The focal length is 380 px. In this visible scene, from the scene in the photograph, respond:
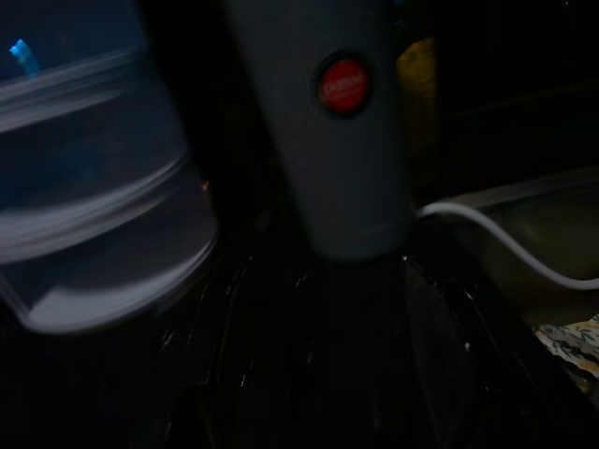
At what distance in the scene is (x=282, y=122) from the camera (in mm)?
306

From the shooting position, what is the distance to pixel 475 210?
432 mm

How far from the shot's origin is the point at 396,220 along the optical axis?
350mm

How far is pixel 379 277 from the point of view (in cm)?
33.7

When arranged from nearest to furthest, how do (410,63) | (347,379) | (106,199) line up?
(347,379)
(106,199)
(410,63)

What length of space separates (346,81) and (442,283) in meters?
0.226

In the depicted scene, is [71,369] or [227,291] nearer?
[227,291]

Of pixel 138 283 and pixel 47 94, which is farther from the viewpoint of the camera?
pixel 138 283

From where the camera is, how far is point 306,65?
0.273 metres

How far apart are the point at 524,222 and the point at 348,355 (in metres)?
0.300

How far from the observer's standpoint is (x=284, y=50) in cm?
27.1

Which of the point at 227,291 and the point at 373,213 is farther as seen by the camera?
the point at 373,213

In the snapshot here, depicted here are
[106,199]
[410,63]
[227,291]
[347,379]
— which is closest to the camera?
[227,291]

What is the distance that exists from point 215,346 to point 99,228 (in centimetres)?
29.4

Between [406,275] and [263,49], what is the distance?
9.16 inches

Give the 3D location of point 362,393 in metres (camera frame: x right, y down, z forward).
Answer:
(0.040, 0.110, 0.243)

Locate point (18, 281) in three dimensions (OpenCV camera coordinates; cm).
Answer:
(-28.4, 5.7, 37.4)

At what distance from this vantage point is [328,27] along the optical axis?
26.2 cm

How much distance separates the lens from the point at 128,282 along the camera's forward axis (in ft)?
1.280

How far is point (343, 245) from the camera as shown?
14.02 inches

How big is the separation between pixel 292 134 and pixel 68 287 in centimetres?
30.2

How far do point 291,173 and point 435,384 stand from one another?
0.275 m

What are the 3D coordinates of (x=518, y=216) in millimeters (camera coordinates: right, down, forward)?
(256, -9, 437)
